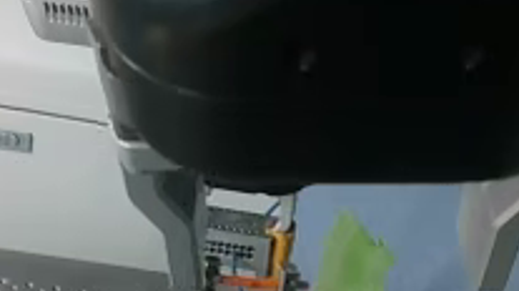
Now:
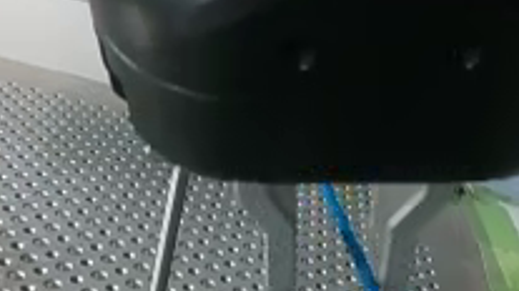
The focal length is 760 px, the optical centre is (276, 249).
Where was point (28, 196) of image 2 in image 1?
out of view
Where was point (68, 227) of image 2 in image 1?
out of view
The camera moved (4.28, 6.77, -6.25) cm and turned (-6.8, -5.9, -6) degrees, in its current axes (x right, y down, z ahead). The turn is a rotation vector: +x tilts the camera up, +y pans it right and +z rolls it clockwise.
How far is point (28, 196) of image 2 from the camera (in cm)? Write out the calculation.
Same point in image 1: out of view, so can't triangulate
Estimated depth ≈ 49.1 cm
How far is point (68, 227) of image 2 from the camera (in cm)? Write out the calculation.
Same point in image 1: out of view, so can't triangulate
Estimated depth ≈ 46.9 cm
